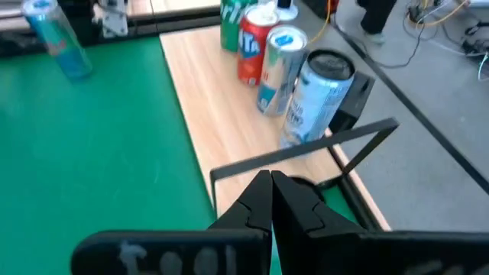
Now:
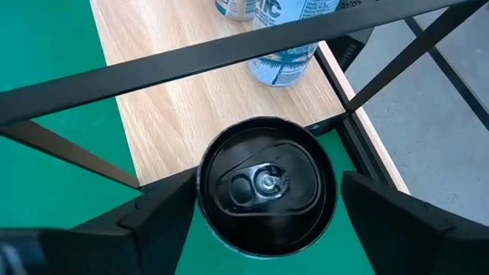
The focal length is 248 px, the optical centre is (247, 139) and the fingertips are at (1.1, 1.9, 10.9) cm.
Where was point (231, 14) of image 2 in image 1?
[267, 112]
